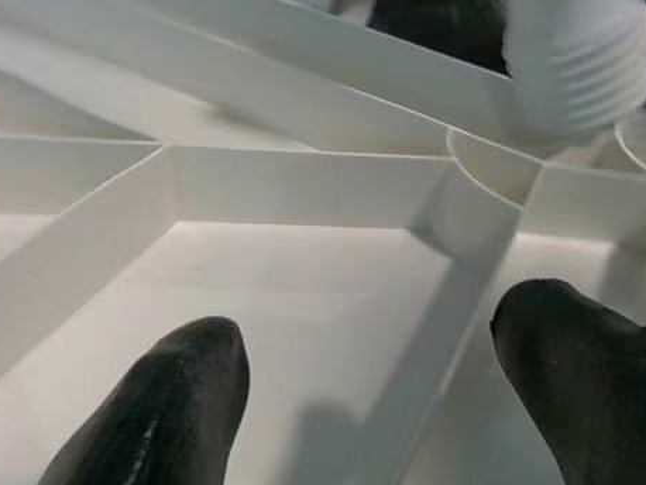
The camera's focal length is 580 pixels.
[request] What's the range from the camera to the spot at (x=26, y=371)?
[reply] 15 cm
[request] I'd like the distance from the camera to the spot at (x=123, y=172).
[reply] 17 cm
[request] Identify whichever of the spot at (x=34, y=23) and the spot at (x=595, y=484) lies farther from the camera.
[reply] the spot at (x=34, y=23)
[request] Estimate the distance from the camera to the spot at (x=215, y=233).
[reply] 19 cm
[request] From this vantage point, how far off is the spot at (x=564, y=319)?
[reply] 8 cm
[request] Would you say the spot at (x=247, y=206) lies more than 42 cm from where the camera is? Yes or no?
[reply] no
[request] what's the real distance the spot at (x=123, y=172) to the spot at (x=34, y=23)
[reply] 13 cm
